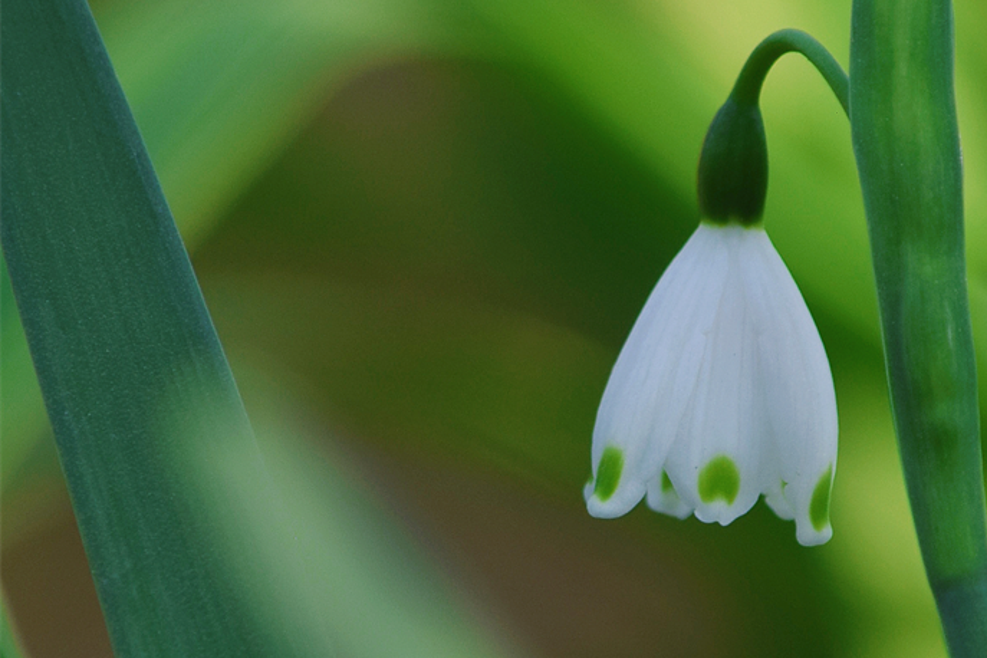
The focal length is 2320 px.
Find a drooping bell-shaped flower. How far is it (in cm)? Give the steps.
Location: (723, 367)
Edges: (713, 519), (743, 101)
Apparent span = sqrt((743 - 713)^2 + (519 - 101)^2) = 419 px
True span ≈ 2.2 cm
Distance = focal length * true span / apparent span = 2320 * 2.2 / 419 = 12.2 cm
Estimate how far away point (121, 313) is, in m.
0.119
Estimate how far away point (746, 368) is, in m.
0.121
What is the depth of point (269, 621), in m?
0.121
